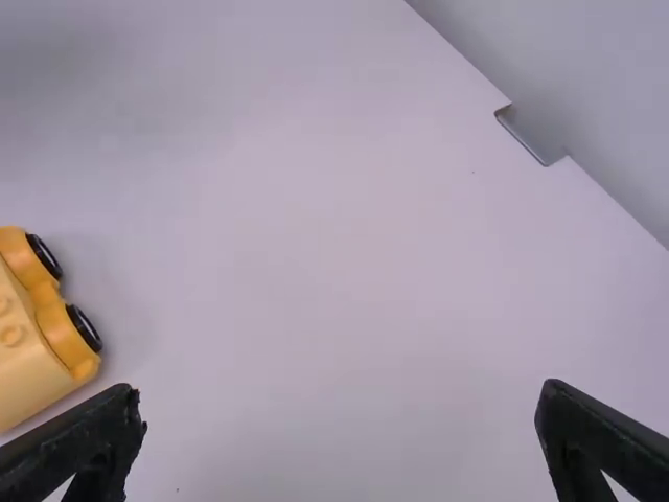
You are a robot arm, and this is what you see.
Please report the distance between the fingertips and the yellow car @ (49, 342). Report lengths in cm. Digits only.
15.8
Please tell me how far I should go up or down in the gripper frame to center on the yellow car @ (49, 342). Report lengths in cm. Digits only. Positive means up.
-4.3
